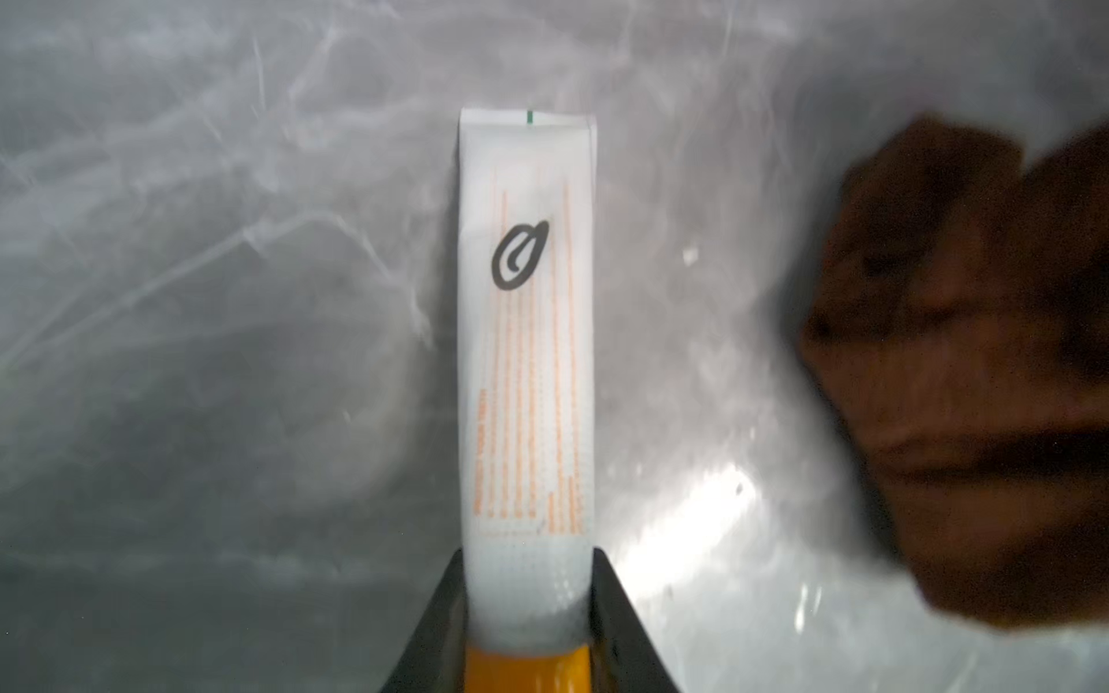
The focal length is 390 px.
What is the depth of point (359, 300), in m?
0.13
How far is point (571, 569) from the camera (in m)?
0.08
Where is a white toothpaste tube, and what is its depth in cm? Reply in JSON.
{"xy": [525, 155], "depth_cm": 11.0}
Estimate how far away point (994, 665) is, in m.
0.13
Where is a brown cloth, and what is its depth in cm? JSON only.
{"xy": [956, 333], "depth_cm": 10.4}
